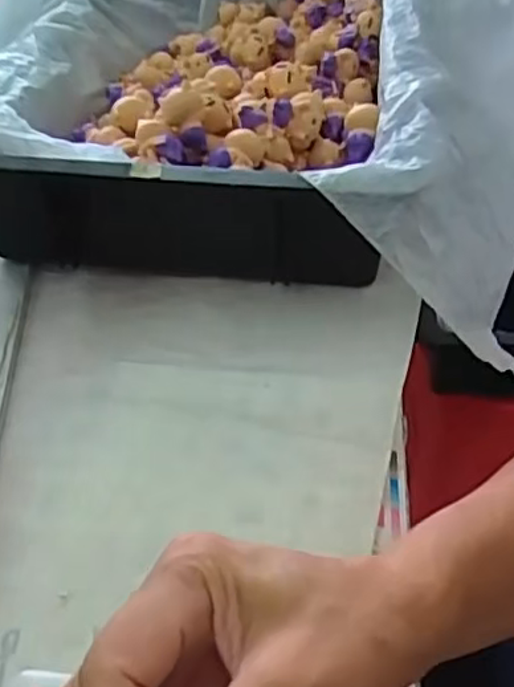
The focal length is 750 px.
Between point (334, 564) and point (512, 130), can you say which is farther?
point (512, 130)

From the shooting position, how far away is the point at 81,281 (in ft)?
1.74

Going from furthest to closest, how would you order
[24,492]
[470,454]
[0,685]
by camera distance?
[470,454] > [24,492] > [0,685]

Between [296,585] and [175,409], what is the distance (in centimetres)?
23.2

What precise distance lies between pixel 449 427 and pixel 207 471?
40.1 cm

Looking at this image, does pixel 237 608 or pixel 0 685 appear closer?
pixel 237 608

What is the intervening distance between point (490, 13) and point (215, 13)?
0.929 feet

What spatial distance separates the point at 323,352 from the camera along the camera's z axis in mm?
467

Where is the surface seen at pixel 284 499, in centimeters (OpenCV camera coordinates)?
(1.4, 8.2, 39.5)

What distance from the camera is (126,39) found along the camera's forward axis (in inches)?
28.57

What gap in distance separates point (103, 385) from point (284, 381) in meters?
0.11

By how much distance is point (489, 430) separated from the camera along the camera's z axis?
0.75 metres

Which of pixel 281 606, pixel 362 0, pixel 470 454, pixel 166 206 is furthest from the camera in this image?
pixel 470 454

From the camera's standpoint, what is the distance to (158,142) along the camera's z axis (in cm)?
49.0

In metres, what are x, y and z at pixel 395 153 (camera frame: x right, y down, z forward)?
(0.084, -0.116, 0.464)

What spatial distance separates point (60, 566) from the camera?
37.0 cm

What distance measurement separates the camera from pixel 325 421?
1.414ft

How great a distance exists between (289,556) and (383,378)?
22.3 cm

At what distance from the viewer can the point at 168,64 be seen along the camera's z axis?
708 millimetres

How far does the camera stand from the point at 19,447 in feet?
1.41

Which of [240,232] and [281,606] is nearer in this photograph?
[281,606]

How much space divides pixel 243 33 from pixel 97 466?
462 mm

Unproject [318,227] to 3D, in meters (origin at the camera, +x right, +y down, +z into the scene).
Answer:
(0.038, -0.072, 0.473)
